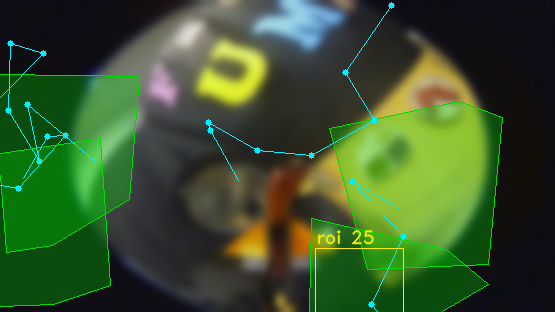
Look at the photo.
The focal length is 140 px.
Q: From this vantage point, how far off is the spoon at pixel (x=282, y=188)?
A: approx. 9.9 centimetres
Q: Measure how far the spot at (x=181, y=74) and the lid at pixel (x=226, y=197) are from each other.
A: approx. 84.6 centimetres
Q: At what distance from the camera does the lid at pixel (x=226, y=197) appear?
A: approx. 25.7 centimetres
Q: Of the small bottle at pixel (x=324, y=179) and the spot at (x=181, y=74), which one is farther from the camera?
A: the spot at (x=181, y=74)
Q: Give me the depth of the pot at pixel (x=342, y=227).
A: approx. 15.5 centimetres
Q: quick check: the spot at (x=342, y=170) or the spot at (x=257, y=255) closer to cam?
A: the spot at (x=257, y=255)
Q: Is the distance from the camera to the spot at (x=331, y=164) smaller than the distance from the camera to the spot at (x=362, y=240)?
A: no
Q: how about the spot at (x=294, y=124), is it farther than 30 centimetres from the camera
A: yes
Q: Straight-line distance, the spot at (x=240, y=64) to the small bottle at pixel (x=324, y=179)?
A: approx. 62.1 centimetres
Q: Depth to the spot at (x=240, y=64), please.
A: approx. 45.9 centimetres
